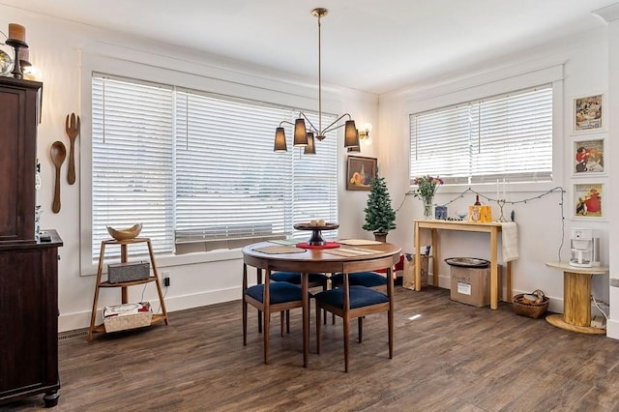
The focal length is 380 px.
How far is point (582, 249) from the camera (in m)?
3.396
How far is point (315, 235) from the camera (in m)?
3.021
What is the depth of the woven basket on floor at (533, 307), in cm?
366.8
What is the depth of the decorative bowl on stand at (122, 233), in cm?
333.1
